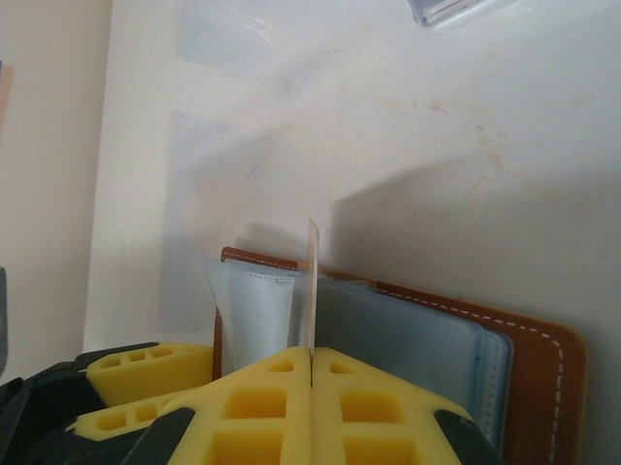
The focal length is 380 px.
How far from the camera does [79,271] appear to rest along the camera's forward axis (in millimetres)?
588

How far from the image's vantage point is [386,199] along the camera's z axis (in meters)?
0.125

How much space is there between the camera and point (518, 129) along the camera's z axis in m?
0.093

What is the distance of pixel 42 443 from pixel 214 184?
0.488ft

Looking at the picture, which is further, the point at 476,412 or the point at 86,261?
the point at 86,261

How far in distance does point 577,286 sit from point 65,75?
718 mm

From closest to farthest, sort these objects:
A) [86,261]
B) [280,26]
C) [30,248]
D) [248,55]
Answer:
[280,26] < [248,55] < [30,248] < [86,261]

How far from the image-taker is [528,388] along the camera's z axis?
0.082 meters

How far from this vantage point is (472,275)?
0.100 meters

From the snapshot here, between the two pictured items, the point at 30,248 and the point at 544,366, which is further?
the point at 30,248

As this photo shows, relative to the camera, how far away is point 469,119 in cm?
10.4

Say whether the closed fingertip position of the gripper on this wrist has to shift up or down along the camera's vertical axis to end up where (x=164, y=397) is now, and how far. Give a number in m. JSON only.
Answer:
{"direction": "down", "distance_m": 0.033}

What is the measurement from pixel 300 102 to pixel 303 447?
145mm

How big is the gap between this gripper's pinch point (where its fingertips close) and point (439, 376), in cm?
3.2

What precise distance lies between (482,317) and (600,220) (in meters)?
0.033

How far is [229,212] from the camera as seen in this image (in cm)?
21.4

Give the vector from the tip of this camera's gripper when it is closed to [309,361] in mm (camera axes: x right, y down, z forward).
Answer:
(-1, -6, -11)

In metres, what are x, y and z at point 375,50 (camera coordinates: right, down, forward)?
(0.024, -0.065, 0.135)

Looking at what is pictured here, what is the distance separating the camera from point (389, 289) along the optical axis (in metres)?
0.119

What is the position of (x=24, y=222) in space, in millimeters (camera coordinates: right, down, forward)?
(-414, -15, 550)

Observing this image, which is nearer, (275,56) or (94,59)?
(275,56)

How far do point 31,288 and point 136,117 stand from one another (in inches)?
12.97

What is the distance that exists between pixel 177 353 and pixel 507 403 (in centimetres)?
15.8

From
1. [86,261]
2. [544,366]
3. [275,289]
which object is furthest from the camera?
[86,261]

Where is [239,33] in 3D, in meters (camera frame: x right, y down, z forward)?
(-0.041, -0.118, 0.225)

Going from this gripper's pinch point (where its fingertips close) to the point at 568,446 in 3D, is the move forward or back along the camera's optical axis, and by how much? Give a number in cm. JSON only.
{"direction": "back", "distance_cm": 1.8}

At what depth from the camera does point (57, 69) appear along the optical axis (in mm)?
583
